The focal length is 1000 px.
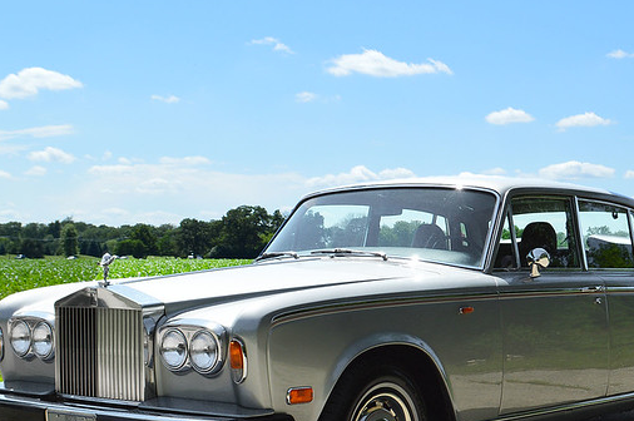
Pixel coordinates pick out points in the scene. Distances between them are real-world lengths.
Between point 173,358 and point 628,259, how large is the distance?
3795 millimetres

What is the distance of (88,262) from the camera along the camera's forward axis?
44584 mm

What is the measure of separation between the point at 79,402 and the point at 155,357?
0.59 meters

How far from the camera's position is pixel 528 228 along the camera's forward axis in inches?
247

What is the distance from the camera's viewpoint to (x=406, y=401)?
16.9 ft

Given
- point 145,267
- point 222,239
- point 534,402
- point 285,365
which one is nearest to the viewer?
point 285,365

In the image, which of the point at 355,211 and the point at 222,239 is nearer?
the point at 355,211

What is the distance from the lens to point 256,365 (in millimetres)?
4532

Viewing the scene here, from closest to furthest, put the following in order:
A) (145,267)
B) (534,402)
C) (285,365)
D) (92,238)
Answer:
(285,365) → (534,402) → (145,267) → (92,238)

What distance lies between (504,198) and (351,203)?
3.51 ft

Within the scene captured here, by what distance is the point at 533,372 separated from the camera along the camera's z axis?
5902mm

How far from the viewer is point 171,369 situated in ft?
15.7

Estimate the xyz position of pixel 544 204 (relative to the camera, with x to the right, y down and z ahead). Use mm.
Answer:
(1498, -37, 6507)

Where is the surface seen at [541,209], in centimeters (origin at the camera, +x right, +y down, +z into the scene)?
(147, 0, 646)

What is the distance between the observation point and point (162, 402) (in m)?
4.76

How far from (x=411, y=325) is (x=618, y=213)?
9.05ft

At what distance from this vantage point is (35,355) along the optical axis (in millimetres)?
5588

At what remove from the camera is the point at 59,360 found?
17.4 feet

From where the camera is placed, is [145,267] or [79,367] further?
[145,267]

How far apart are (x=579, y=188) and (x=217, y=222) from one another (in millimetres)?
4266

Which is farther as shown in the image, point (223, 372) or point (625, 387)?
point (625, 387)

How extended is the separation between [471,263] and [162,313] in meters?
1.93

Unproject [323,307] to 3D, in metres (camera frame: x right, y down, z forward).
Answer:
(0.03, 0.47, 4.80)
